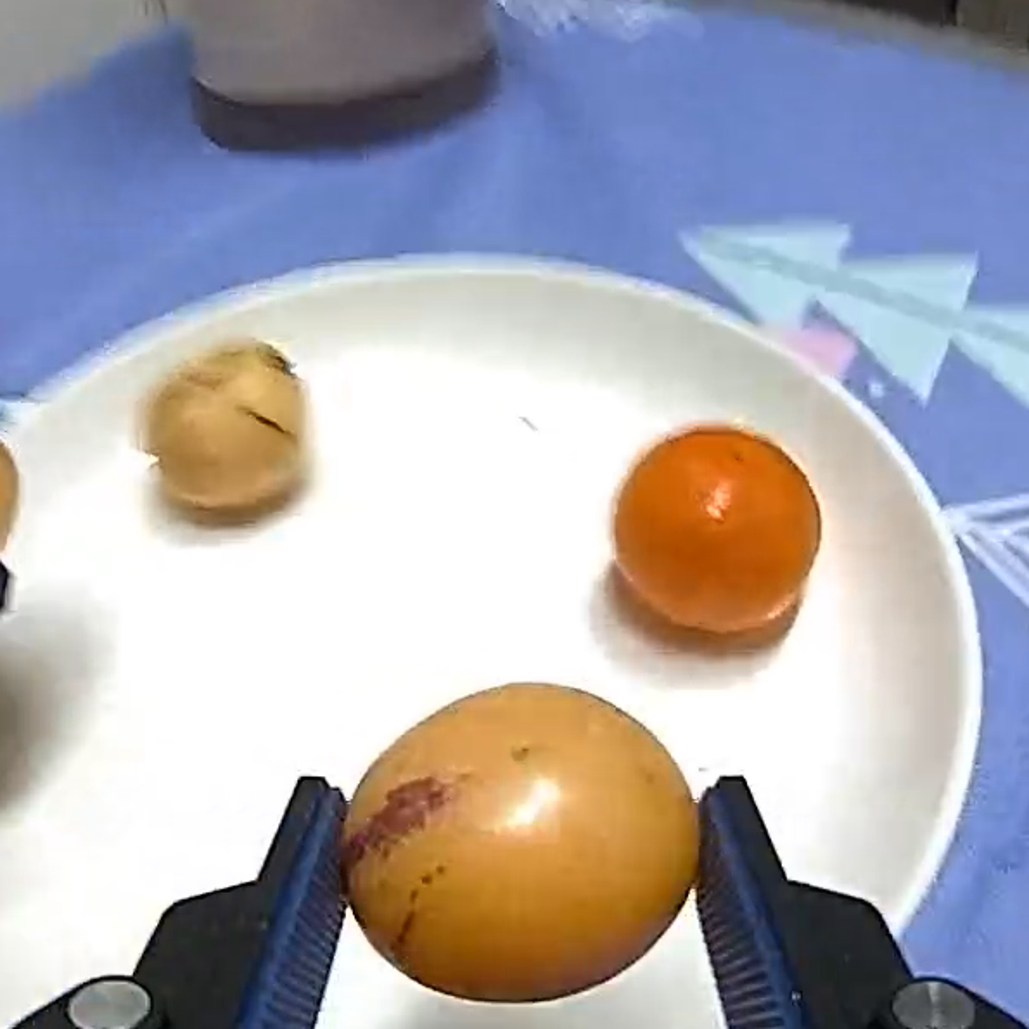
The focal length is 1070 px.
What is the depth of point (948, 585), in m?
0.215
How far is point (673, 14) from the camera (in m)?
0.562
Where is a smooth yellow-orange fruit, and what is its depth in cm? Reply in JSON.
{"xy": [524, 839], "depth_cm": 10.9}
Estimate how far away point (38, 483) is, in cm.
27.6
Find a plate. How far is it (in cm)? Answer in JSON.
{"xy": [896, 619], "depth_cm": 22.5}
